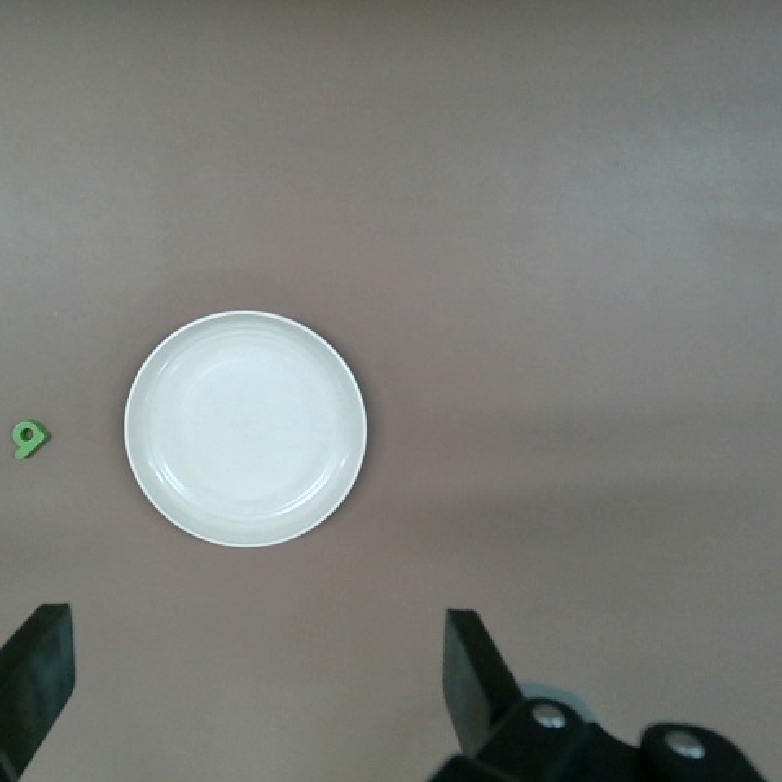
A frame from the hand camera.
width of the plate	19.7 cm
